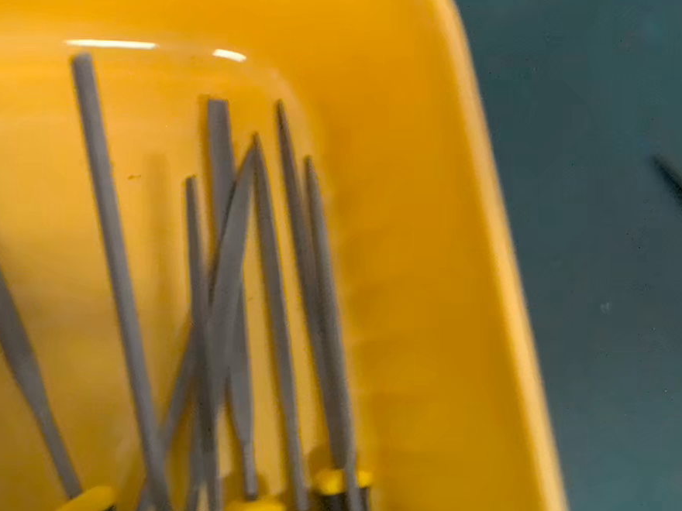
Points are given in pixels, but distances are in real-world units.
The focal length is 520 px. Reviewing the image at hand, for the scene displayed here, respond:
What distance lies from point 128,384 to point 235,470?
3.9cm

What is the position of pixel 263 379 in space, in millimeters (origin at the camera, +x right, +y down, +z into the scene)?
(-25, 36, 160)

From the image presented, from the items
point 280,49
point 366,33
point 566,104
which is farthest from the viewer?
point 566,104

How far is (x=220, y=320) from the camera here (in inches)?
5.96

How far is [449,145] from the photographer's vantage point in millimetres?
134

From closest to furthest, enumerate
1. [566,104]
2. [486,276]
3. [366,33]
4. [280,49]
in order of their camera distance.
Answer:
[486,276]
[366,33]
[280,49]
[566,104]

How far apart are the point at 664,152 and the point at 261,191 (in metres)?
0.21

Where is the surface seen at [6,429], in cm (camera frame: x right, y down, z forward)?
(-8.8, 4.3, 12.2)

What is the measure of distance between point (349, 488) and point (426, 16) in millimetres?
122

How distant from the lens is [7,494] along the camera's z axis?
120 mm

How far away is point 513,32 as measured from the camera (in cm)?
25.2

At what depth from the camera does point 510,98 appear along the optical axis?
242 millimetres

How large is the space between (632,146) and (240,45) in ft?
0.63

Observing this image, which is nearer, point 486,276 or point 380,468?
point 486,276

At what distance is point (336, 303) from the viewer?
0.561 ft

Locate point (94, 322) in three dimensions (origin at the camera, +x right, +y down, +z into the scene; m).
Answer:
(-0.071, 0.018, 0.138)

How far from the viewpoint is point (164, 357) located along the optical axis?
0.15m

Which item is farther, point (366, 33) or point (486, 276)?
point (366, 33)

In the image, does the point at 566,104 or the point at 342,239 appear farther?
the point at 566,104

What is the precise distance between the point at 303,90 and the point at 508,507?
12.9 centimetres

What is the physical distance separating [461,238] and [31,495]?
12.5cm

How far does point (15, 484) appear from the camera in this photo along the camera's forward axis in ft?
0.40

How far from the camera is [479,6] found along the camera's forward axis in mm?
245
